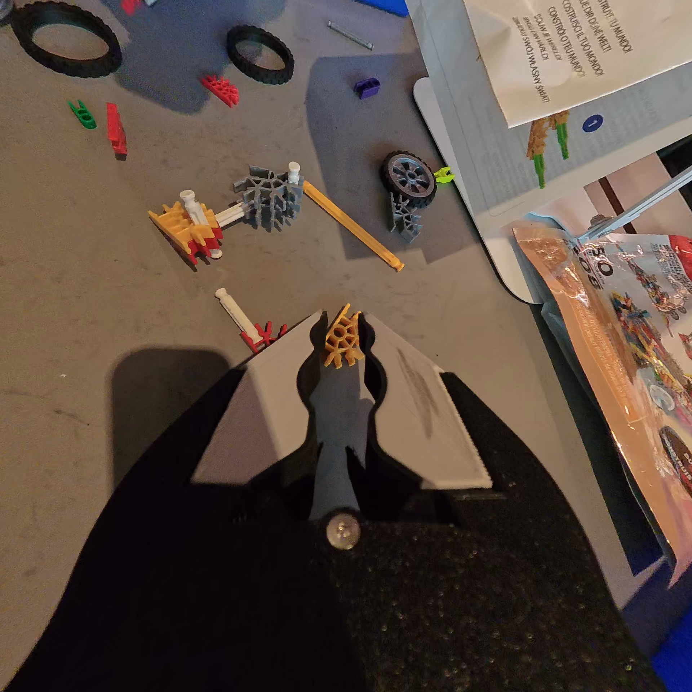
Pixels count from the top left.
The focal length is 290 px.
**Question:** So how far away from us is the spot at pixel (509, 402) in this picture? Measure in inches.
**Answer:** 7.5in

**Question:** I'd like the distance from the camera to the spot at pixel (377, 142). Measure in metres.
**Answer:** 0.222m

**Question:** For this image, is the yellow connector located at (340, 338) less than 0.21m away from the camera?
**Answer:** yes

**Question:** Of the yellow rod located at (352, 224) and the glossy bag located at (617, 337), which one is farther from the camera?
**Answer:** the glossy bag

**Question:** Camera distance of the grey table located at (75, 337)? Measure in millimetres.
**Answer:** 124mm

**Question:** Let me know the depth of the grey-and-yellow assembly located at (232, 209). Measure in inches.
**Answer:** 6.1in

